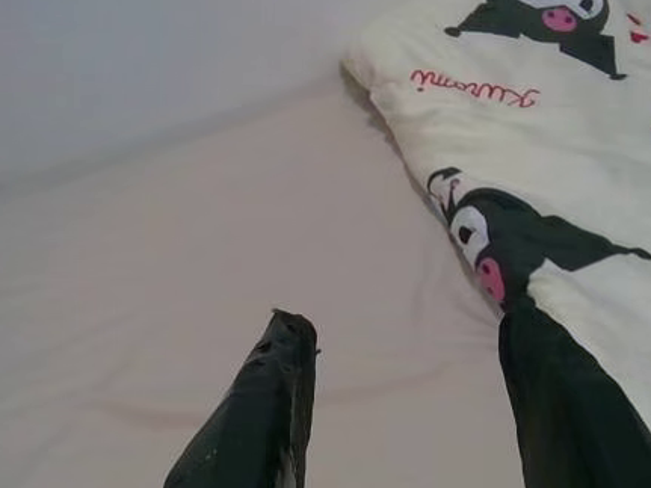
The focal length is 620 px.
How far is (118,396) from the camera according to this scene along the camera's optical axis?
553 mm

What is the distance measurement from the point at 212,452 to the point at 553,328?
53 mm

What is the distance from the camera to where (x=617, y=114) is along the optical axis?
652 millimetres

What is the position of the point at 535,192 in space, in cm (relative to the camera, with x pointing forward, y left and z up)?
(57.2, -19.5, 4.7)

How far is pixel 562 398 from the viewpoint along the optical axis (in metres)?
0.077

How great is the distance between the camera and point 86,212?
789 mm

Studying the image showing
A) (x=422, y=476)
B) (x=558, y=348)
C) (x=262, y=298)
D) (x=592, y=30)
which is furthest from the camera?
(x=592, y=30)

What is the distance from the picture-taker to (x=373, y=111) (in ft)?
2.690

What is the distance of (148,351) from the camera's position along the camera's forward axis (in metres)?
0.589

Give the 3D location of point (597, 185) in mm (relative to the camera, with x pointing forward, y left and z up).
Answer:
(572, -253, 55)

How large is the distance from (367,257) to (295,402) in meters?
0.548

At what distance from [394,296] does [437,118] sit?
0.709 ft

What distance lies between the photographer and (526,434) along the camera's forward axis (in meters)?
0.087

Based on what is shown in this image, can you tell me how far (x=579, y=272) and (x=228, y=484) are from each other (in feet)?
1.560

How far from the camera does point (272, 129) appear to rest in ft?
2.754

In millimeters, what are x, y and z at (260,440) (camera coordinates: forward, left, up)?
(70, 7, -23)

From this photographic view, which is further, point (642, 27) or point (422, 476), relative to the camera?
point (642, 27)

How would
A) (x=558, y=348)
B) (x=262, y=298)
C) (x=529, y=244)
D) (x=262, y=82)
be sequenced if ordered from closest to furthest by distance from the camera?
(x=558, y=348) → (x=529, y=244) → (x=262, y=298) → (x=262, y=82)

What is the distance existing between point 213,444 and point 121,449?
0.489 meters

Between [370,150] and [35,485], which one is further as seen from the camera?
[370,150]

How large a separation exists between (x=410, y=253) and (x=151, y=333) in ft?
0.872

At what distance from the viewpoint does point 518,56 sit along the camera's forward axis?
2.419 feet

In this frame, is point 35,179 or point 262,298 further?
point 35,179
